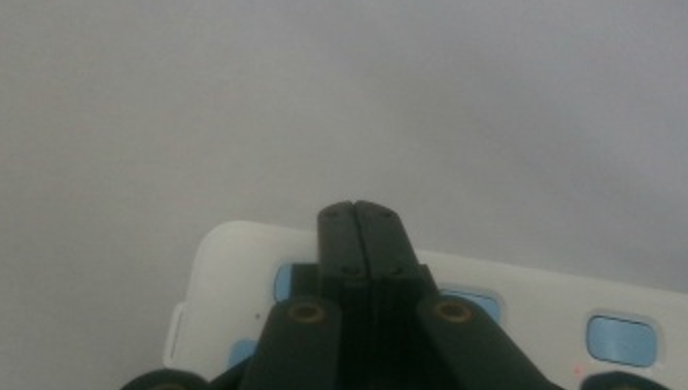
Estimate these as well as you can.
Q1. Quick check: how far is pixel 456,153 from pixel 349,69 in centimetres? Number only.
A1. 5.1

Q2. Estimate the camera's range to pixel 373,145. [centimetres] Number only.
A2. 16.3

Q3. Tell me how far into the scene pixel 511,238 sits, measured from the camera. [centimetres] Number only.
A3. 15.9

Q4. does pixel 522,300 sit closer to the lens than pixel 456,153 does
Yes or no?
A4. yes

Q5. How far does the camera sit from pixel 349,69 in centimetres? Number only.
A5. 17.0

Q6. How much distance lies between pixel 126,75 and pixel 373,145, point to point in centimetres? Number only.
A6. 9.5

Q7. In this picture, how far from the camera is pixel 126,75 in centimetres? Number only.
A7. 16.3

